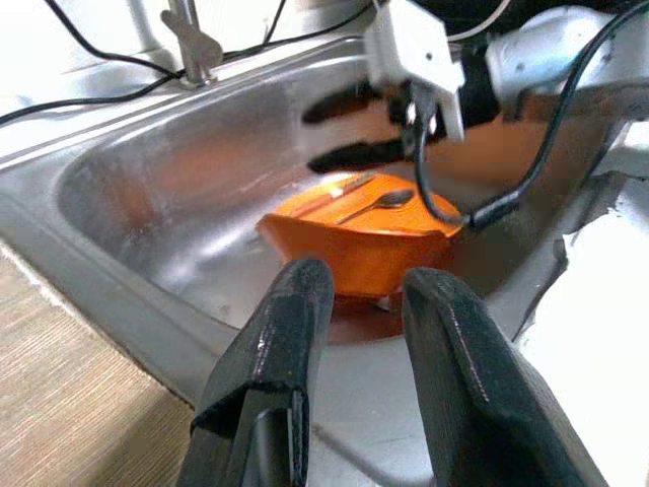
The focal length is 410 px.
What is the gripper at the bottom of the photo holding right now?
Nothing, it's open and empty
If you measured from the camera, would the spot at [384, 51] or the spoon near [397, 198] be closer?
The spot at [384, 51].
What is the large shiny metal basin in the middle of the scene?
A sink
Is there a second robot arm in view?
Yes, at the upper right
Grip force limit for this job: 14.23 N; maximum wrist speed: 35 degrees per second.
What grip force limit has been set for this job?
14.23 N
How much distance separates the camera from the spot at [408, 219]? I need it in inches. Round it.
About 17 inches.
